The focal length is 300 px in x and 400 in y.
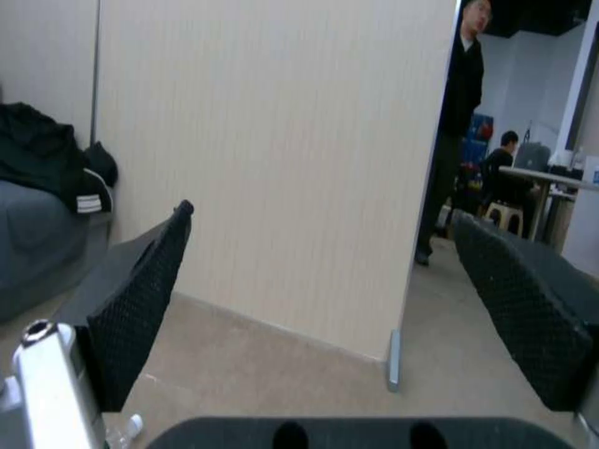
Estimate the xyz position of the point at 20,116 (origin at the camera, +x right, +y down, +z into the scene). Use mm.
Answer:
(-1065, -317, 1151)

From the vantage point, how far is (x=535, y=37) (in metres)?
5.273

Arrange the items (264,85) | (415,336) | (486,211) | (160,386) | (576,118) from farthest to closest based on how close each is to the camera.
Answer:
1. (576,118)
2. (486,211)
3. (415,336)
4. (264,85)
5. (160,386)

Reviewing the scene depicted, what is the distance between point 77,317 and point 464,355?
1.490 metres

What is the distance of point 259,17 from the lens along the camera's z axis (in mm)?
1060

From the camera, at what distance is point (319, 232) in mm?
1109

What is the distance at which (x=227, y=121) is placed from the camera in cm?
112.3

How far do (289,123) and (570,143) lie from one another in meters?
5.242

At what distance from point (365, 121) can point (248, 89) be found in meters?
0.425

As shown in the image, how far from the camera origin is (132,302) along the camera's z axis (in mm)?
82

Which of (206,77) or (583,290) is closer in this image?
(583,290)

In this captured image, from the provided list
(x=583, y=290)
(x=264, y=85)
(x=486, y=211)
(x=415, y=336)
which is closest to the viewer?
(x=583, y=290)

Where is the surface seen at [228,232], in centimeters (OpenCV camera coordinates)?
(-27.9, 1.8, 117.2)

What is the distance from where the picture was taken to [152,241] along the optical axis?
9.7 cm

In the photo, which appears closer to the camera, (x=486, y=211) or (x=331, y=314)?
(x=331, y=314)

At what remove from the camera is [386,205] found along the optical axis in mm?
1059

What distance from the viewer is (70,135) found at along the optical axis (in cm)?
119.0

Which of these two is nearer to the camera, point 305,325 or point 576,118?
point 305,325

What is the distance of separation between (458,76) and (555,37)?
485.5 cm

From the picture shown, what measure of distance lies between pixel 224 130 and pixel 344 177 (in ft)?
1.510

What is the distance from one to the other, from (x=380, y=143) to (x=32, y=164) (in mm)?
1187

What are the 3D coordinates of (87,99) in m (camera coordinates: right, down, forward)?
(-0.847, -0.379, 1.198)

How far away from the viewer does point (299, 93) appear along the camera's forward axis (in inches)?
42.04
